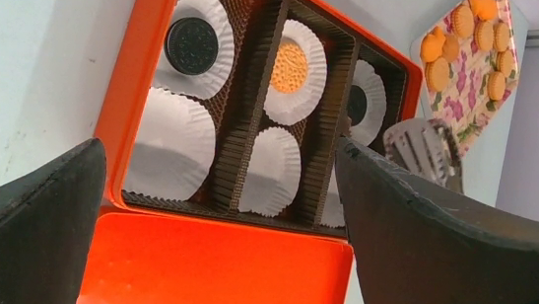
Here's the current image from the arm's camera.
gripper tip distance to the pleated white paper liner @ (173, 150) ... 20 centimeters
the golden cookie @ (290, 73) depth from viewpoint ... 40 centimeters
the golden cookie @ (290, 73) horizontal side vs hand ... right
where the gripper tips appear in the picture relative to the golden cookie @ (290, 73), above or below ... below
